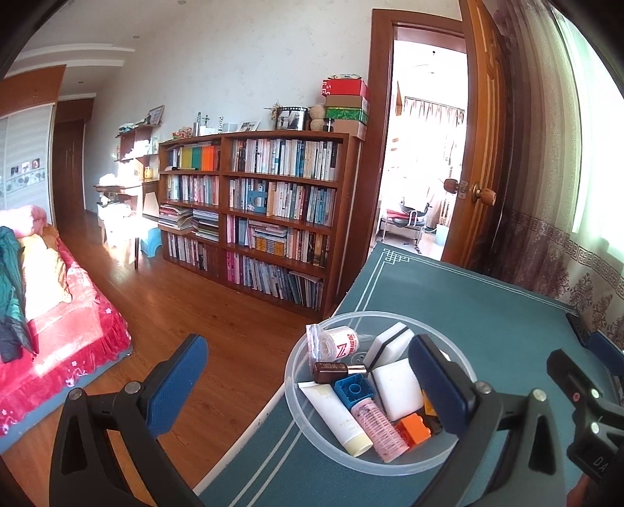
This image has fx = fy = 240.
**Question:** What's the z-distance of the spot at pixel (179, 119) from the camera? Round it.
**Answer:** approximately 1.62 m

**Question:** How much distance lies between the spot at pixel (179, 119) and the spot at pixel (293, 372), point to point? Round it.
**Answer:** approximately 2.29 m

**Question:** What is the distance between the camera and the spot at pixel (293, 372)? Round it.
**Answer:** approximately 0.23 m

